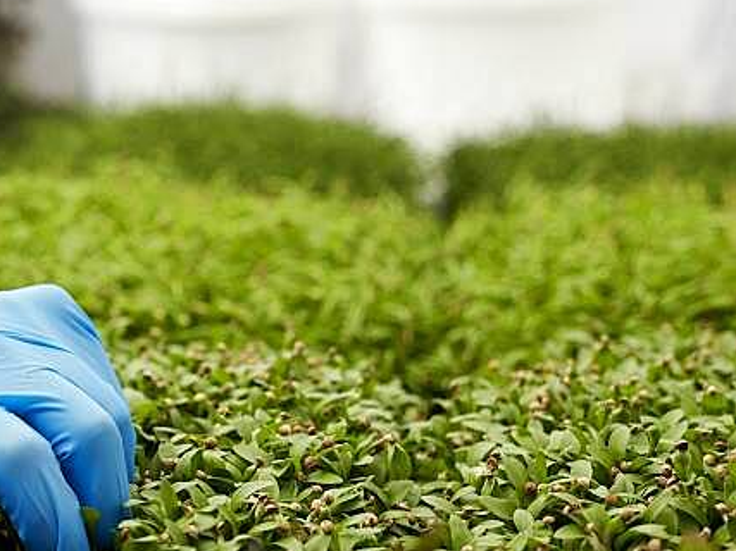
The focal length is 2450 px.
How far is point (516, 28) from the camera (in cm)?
184.3
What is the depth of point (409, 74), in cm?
189.9
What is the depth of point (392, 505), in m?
0.967
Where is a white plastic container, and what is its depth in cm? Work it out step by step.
Pixel: (209, 24)
Endpoints: (74, 11), (340, 28)
Size in pixels = sqrt((340 - 74)^2 + (28 - 11)^2) = 267 px
Real size: about 20.2 cm
Distance from the camera = focal length * real size / size in pixels = 2450 * 20.2 / 267 = 185.4 cm
